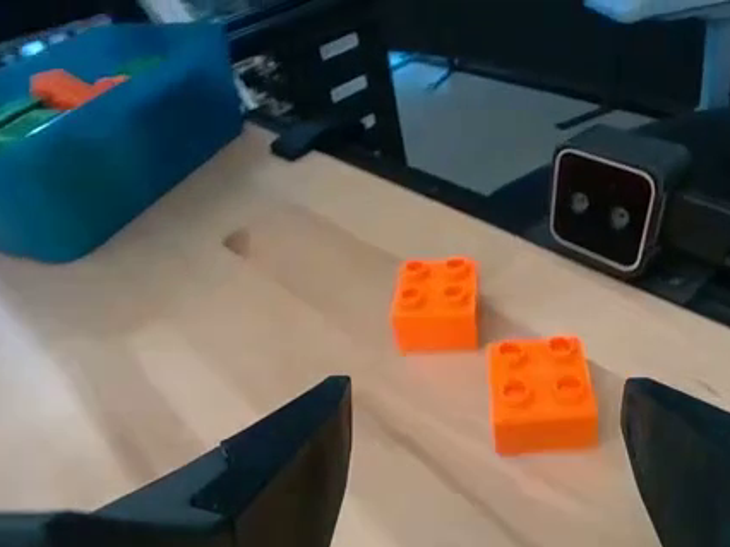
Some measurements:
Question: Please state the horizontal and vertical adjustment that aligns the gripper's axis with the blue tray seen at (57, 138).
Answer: left by 197 mm / up by 45 mm

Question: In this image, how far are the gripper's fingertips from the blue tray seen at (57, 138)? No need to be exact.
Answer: 274 mm

